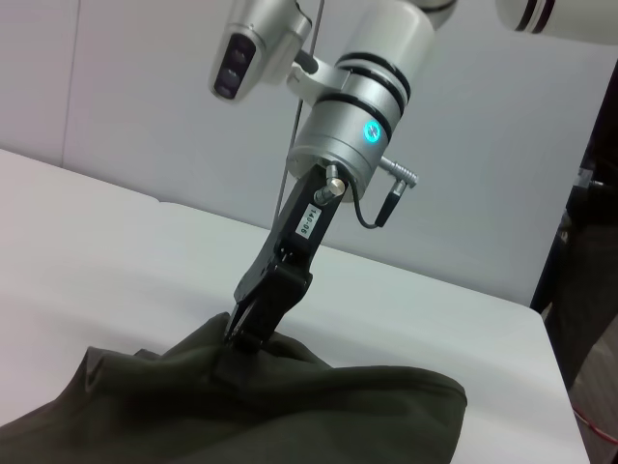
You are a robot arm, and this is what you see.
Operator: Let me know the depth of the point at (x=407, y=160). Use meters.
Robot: 0.786 m.
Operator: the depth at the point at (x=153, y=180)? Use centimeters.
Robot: 88.8 cm.
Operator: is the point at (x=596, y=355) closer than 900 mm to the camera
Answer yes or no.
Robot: No.
